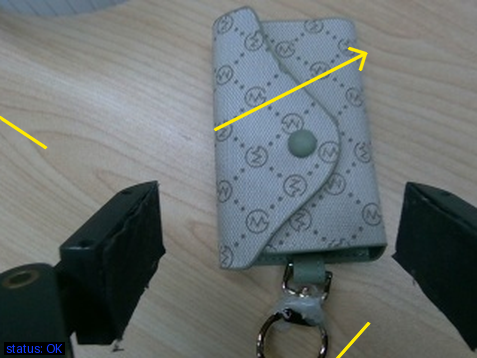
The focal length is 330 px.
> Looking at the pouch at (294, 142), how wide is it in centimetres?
6 centimetres
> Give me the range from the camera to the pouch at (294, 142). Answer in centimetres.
12 centimetres
